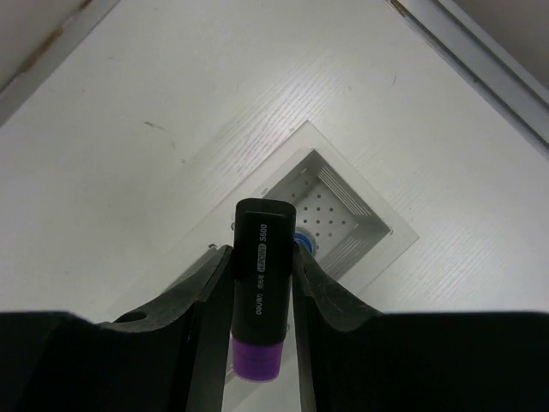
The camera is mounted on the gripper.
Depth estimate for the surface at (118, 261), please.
35.9 centimetres
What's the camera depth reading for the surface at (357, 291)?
22.1 centimetres
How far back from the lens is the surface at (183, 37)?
35.7 centimetres
